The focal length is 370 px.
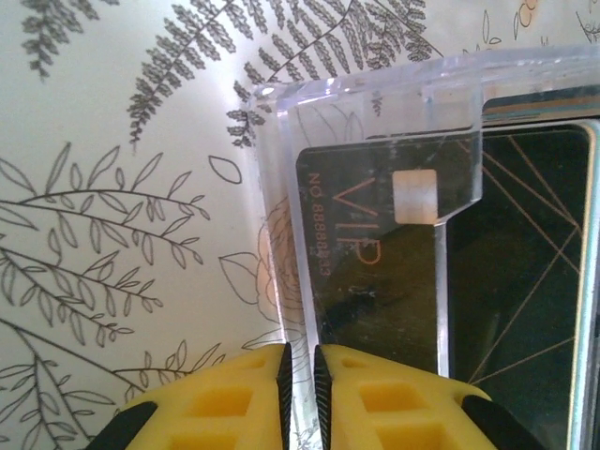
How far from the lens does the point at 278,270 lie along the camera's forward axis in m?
0.096

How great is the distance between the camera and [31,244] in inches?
2.60

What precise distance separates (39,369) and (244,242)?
48mm

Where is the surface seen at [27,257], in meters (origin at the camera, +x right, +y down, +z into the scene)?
(-0.050, 0.006, 0.066)

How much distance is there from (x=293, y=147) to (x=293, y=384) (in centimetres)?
6.7

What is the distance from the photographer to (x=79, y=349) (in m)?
0.073

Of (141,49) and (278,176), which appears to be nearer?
(141,49)

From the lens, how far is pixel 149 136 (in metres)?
0.074

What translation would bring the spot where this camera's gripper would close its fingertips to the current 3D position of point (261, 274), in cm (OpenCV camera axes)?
(-1.3, -2.2, 0.0)

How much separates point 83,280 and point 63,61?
4.1cm

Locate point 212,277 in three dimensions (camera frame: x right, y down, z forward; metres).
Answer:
(-0.022, 0.012, 0.086)

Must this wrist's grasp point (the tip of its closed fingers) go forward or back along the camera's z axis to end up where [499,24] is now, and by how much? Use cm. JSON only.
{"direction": "forward", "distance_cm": 4.0}

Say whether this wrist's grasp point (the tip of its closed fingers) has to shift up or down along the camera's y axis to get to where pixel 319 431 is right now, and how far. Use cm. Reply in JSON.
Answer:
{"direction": "down", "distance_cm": 3.0}

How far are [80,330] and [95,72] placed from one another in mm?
50

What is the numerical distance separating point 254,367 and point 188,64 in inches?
2.58

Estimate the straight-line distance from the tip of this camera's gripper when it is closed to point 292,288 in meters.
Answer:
0.019

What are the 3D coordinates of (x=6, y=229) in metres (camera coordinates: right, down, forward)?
(-0.052, 0.001, 0.064)

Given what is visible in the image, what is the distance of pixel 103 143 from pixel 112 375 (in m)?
0.048

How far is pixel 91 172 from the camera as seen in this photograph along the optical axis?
7.0 cm

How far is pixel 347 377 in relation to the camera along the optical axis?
7.1 centimetres

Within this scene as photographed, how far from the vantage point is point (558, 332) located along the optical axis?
0.084 metres

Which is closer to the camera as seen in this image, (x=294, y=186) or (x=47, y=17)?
(x=47, y=17)

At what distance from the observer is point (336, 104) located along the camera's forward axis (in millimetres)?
96

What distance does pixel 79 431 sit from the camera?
0.247ft

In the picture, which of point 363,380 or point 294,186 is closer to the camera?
point 363,380
